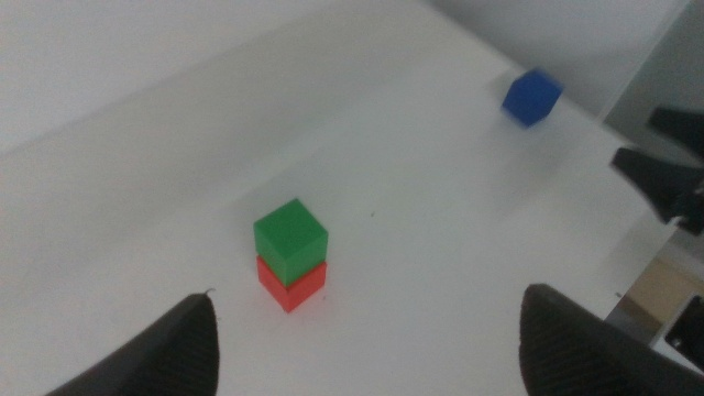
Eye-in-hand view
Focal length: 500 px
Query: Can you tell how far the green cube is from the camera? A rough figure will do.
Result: about 44 cm
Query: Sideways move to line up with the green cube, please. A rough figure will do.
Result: left by 6 cm
